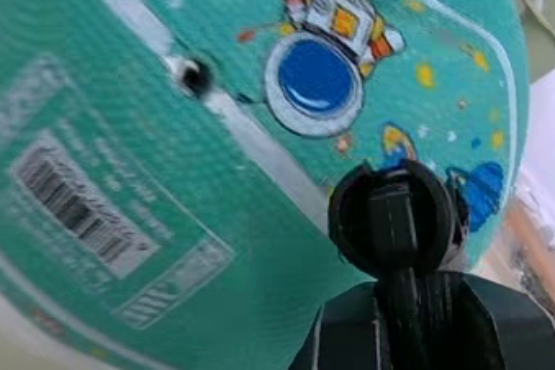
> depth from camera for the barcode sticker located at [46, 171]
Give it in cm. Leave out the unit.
12.4
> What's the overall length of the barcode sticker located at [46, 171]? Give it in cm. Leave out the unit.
3.1
